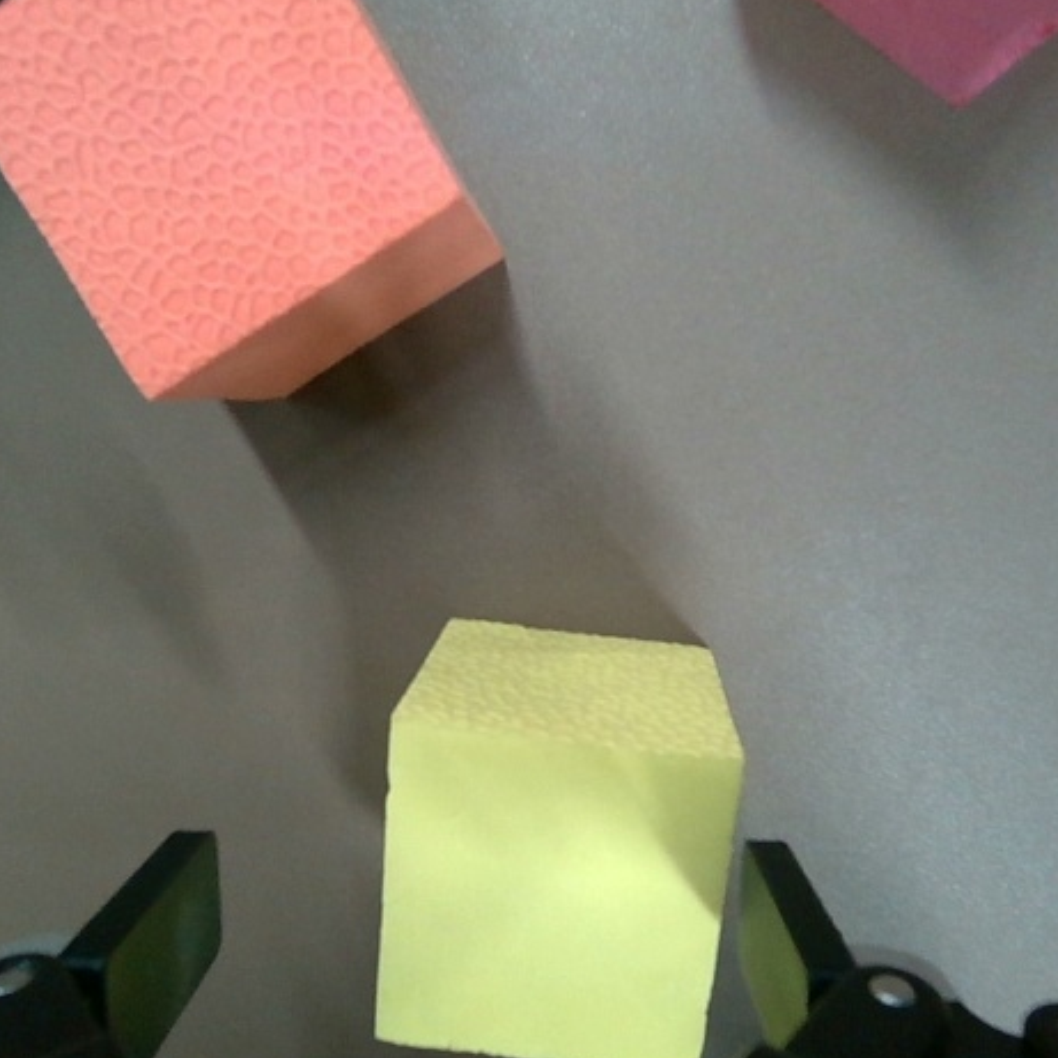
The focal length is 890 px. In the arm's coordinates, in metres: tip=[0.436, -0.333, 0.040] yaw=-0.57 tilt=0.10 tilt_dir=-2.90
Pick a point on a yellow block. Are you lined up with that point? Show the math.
Yellow block: pixel (565, 861)
Spot straight below the gripper: (481, 885)
Gap right in the picture: about 0.016 m
Gap up in the picture: about 0.012 m
Picture right, in the arm's axes = (cos(yaw), sin(yaw)) = (cos(-0.57), sin(-0.57)) = (0.842, -0.540)
Picture up, in the arm's axes = (-sin(yaw), cos(yaw)) = (0.540, 0.842)
Move = gap right * picture right + gap up * picture up = 0.016 * (0.842, -0.540) + 0.012 * (0.540, 0.842) = (0.020, 0.001) m
Target = tip + move = (0.436, -0.333) + (0.020, 0.001) = (0.456, -0.332) m
Length of the move = sqrt(0.020^2 + 0.001^2) = 0.02002 m
Lined up (within 0.02 m)? 0.02002 >= 0.02, so no
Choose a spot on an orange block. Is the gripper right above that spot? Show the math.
Orange block: pixel (221, 173)
Spot straight below the gripper: (481, 885)
Gap right in the picture: about -0.032 m
Gap up in the picture: about 0.123 m
Picture right, in the arm's axes = (cos(yaw), sin(yaw)) = (cos(-0.57), sin(-0.57)) = (0.842, -0.540)
Picture up, in the arm's axes = (-sin(yaw), cos(yaw)) = (0.540, 0.842)
Move = gap right * picture right + gap up * picture up = -0.032 * (0.842, -0.540) + 0.123 * (0.540, 0.842) = (0.039, 0.121) m
Target = tip + move = (0.436, -0.333) + (0.039, 0.121) = (0.475, -0.212) m
Length of the move = sqrt(0.039^2 + 0.121^2) = 0.127 m
Lined up (within 0.02 m)? 0.127 >= 0.02, so no
